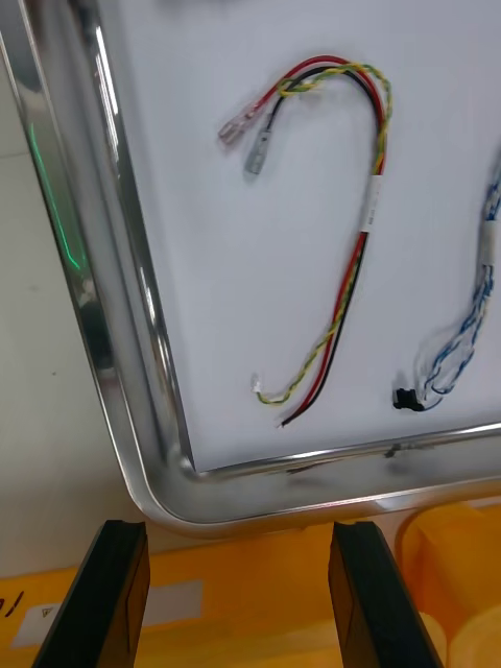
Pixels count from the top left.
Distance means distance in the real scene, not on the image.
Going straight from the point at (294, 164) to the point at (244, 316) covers 68 millimetres.
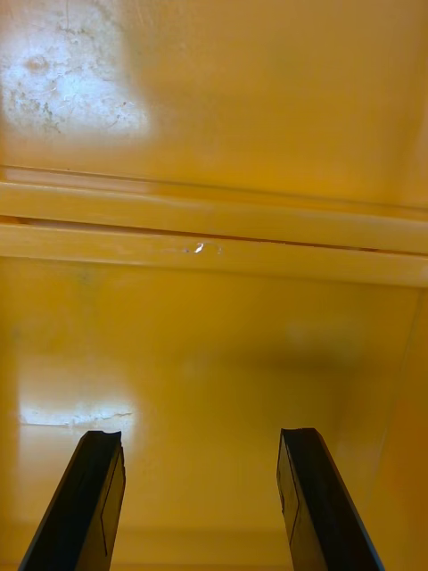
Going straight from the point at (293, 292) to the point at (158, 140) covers 127 millimetres.
